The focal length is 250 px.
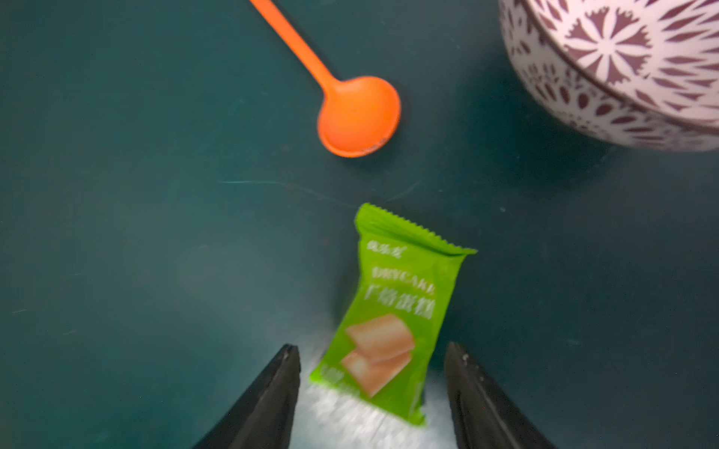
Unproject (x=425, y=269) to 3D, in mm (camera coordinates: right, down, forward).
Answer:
(26, 19, 106)

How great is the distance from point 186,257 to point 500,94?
0.184 m

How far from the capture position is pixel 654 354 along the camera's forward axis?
10.9 cm

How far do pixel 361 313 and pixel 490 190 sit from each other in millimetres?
83

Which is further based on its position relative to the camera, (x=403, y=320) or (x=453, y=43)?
(x=453, y=43)

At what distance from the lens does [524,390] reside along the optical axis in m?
0.112

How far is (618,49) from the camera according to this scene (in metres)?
0.109

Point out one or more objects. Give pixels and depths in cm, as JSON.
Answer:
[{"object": "green cookie", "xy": [393, 310], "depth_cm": 10.4}, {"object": "spoon", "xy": [357, 116], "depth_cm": 12.9}]

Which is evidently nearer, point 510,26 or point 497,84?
point 510,26

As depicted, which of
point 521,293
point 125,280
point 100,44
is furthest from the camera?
point 100,44

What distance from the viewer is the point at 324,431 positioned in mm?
118

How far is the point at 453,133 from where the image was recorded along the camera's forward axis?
129 millimetres

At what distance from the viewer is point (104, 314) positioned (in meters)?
0.137

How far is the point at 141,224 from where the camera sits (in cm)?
14.2

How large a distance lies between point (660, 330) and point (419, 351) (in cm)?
10.7

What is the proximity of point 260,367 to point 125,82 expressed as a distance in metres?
0.178

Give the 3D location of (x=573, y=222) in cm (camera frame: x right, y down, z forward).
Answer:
(9.9, 0.1, 11.8)

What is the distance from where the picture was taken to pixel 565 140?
0.404ft
